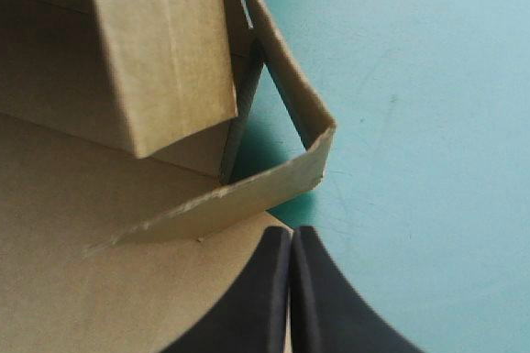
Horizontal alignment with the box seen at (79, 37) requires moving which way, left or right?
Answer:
Left
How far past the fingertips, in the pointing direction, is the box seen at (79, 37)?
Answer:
30.9 centimeters
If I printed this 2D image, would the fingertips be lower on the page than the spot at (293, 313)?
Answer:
No
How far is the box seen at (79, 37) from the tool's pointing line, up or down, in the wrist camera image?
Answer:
1.5 centimeters up
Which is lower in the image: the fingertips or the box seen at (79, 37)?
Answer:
The fingertips
